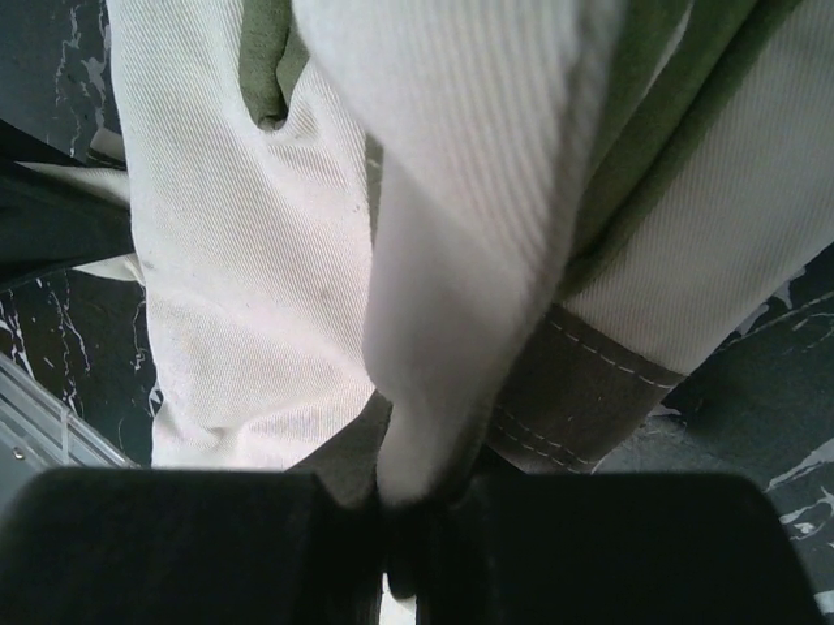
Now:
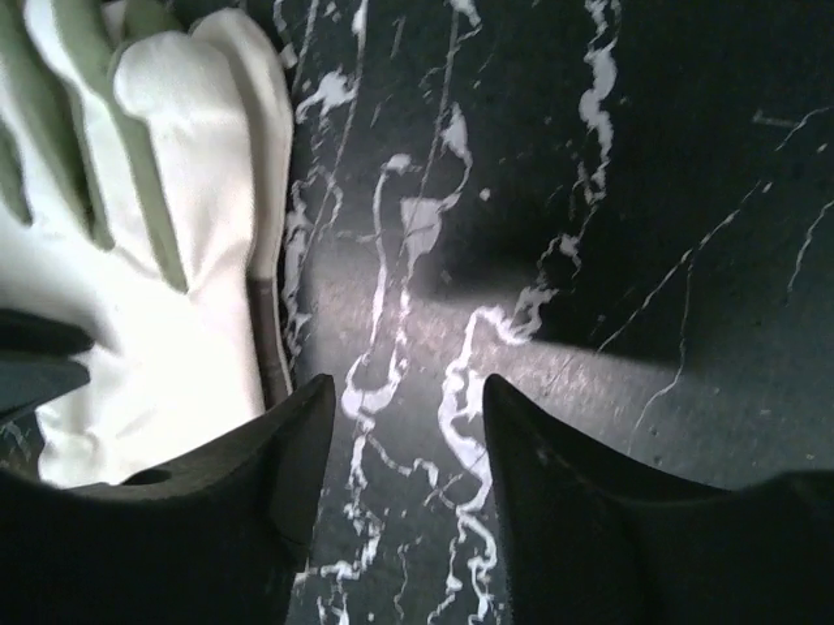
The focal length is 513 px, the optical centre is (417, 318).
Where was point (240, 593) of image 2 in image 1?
on the gripper
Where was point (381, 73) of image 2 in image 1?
out of view
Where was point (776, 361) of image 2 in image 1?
out of view
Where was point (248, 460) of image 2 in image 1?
on the gripper
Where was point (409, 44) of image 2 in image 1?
out of view
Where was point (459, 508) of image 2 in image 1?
out of view
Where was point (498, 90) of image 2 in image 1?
out of view
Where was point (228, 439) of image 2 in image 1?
on the gripper
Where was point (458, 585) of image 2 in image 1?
out of view
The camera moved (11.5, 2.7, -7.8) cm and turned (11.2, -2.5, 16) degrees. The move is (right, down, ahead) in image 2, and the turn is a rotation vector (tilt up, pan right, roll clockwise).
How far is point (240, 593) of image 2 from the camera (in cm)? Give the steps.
In image 1: it moves with the camera, so can't triangulate
Depth by eye ≈ 7.0 cm
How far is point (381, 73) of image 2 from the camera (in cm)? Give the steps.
In image 1: out of view, so can't triangulate
Depth by eye ≈ 14.8 cm
